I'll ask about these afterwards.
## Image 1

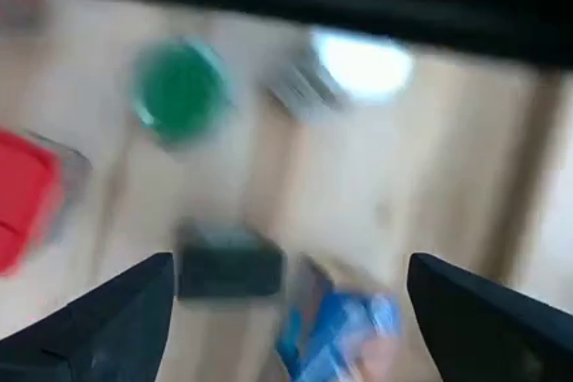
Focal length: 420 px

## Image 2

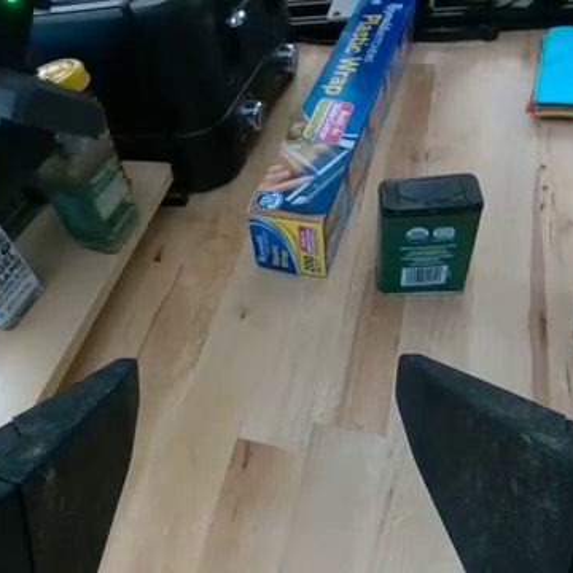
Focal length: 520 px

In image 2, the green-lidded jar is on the right.
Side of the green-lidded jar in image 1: left.
